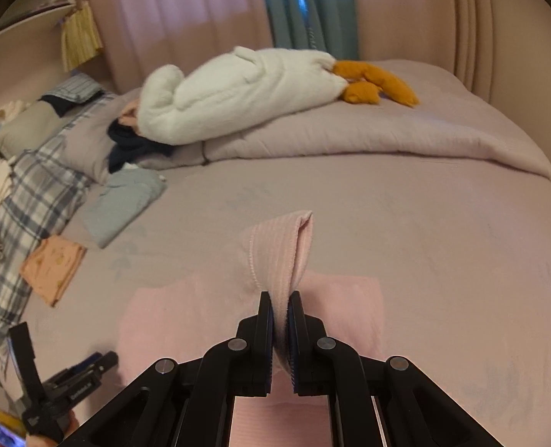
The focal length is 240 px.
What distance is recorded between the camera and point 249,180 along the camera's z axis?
1.653ft

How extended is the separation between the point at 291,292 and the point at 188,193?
1.527ft

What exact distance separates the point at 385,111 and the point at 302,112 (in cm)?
21.3

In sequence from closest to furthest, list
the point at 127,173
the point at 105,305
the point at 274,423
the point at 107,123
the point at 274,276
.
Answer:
the point at 274,276 → the point at 274,423 → the point at 105,305 → the point at 127,173 → the point at 107,123

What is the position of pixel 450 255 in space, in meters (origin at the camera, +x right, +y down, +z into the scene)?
(0.273, 0.045, 0.293)

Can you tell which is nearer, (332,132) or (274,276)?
(274,276)

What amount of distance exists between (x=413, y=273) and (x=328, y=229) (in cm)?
15.1

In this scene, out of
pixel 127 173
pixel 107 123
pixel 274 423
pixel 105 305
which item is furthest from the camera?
pixel 107 123

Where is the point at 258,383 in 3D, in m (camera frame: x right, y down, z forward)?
(-0.006, 0.050, 0.062)

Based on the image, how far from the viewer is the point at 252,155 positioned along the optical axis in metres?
0.55

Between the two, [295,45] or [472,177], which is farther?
[295,45]

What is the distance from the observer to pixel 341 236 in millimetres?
360

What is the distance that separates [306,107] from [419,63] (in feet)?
2.66

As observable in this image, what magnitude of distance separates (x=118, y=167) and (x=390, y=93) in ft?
2.72

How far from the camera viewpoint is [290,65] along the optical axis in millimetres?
482

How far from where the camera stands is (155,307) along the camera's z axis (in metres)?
0.31

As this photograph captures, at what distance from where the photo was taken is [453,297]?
249mm

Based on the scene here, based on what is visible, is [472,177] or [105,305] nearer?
[105,305]

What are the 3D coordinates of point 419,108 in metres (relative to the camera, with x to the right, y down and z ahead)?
(0.401, -0.332, 0.524)

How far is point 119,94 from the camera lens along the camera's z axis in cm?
110.7

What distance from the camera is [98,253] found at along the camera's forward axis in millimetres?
436

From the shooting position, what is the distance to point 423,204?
14.66 inches

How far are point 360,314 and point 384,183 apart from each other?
272 millimetres
